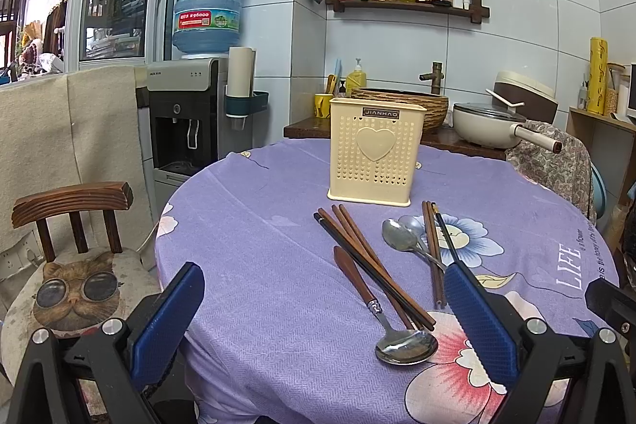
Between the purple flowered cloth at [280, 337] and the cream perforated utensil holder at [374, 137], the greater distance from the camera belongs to the cream perforated utensil holder.
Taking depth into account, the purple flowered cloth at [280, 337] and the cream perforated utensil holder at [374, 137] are 305 mm apart.
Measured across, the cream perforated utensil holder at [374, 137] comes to 129 mm.
